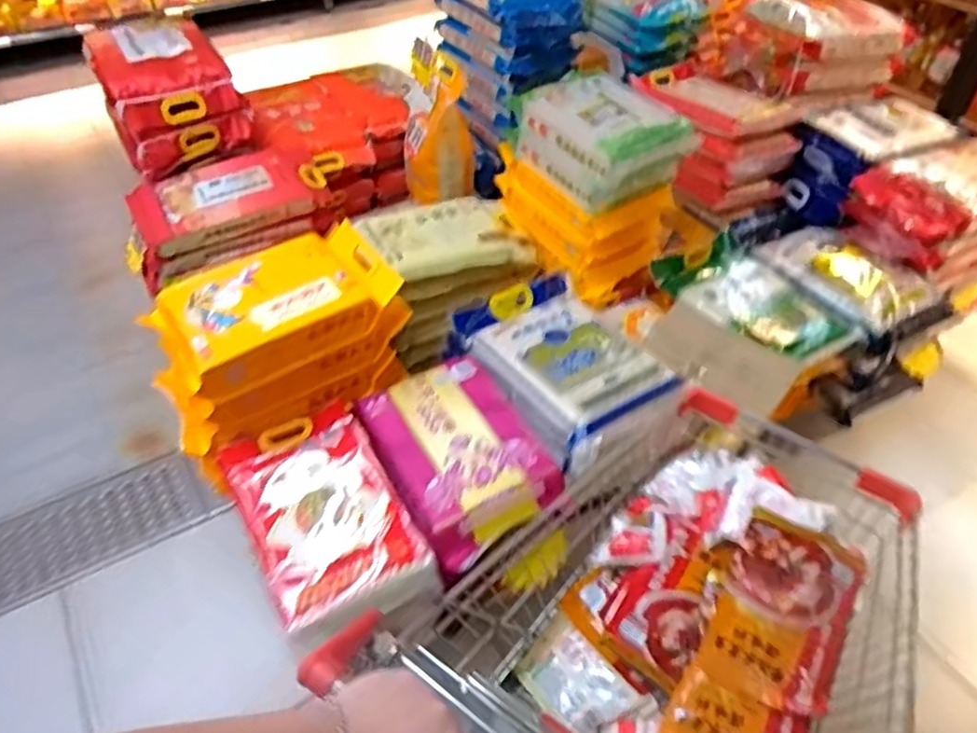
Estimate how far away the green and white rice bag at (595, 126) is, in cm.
152.3
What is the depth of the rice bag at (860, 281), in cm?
165.7
